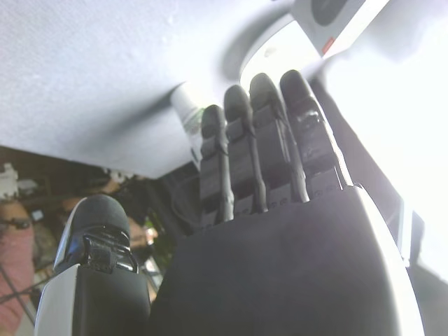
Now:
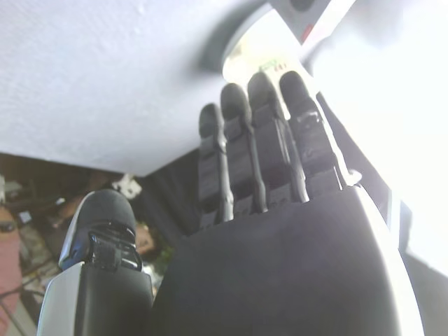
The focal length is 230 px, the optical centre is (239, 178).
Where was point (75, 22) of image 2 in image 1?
[110, 32]
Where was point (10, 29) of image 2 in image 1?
[51, 37]
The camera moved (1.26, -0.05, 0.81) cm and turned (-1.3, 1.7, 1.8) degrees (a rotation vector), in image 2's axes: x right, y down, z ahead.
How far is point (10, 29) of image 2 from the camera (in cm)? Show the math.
Same point in image 1: (51, 37)
Lens distortion: too large to triangulate
Estimated depth ≈ 16.7 cm
